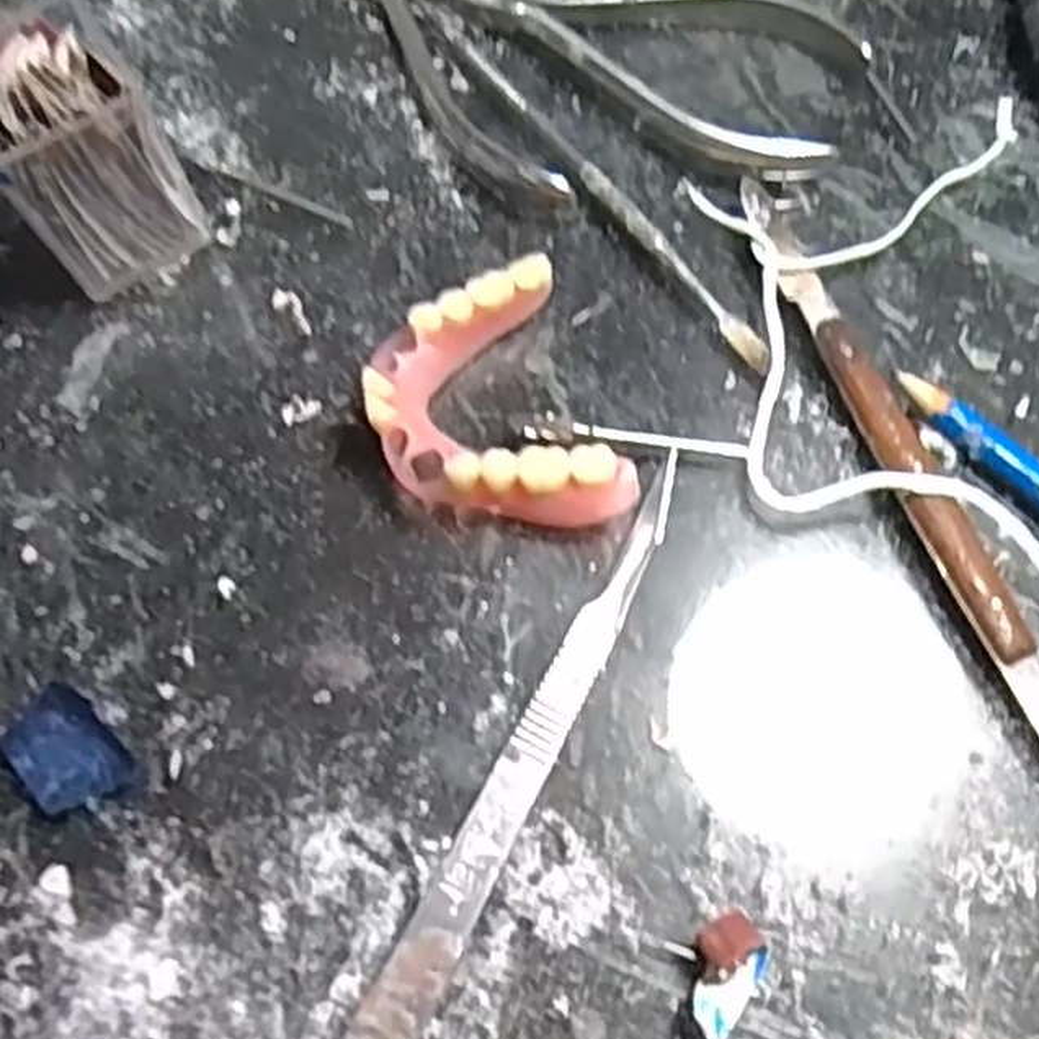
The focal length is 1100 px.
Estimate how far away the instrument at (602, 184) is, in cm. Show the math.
Endpoints: (426, 10), (765, 368)
True size ≈ 12.1 cm
Size in pixels = √((765 − 426)² + (368 − 10)²) = 493 px
Distance = focal length × true size ÷ size in pixels = 1100 × 12.1 ÷ 493 = 27.0 cm
